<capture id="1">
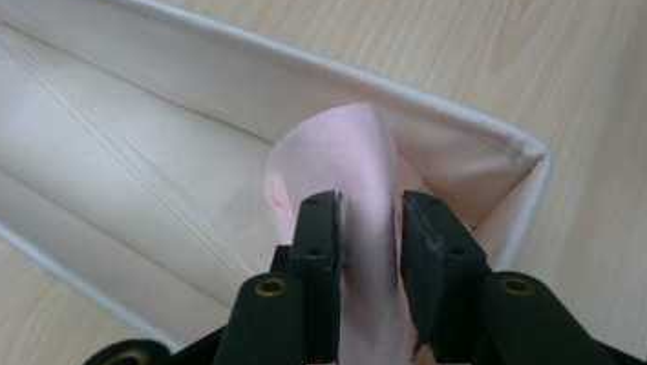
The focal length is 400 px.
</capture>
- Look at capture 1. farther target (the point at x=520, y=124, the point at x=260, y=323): The point at x=520, y=124
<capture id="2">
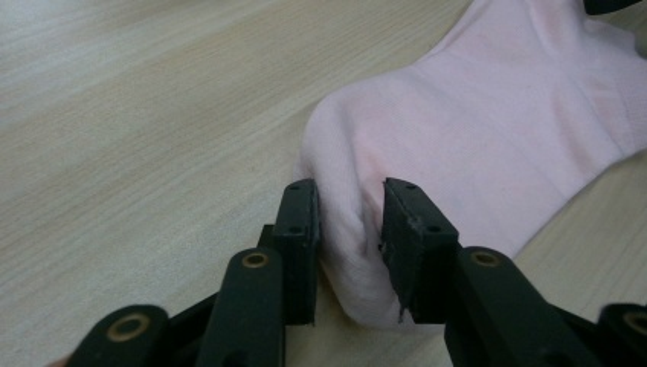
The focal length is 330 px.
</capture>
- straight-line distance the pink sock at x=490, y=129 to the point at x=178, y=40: 13.0 cm
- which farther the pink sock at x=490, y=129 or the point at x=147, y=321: The pink sock at x=490, y=129
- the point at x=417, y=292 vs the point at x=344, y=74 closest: The point at x=417, y=292
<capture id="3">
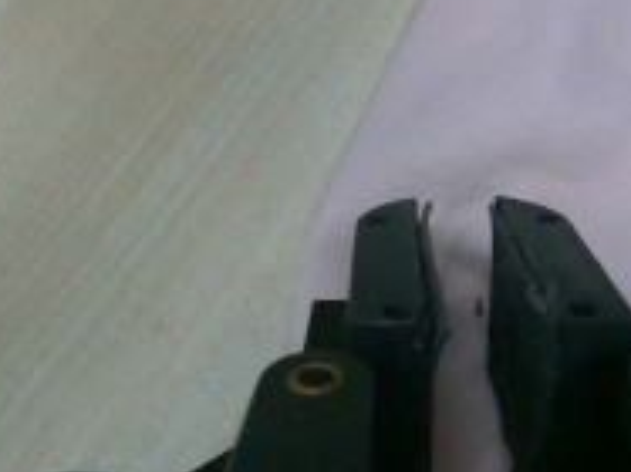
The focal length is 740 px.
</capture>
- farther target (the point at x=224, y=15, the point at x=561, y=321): The point at x=224, y=15
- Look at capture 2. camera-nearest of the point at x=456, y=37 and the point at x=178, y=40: The point at x=178, y=40
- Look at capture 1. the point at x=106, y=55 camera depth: 24.2 cm
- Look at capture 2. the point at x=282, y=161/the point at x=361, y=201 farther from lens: The point at x=282, y=161
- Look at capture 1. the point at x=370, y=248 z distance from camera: 9.9 cm
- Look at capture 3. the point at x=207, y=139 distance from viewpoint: 12.9 cm
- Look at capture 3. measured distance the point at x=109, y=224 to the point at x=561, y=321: 8.3 cm
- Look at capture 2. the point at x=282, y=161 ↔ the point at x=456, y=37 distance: 10.8 cm
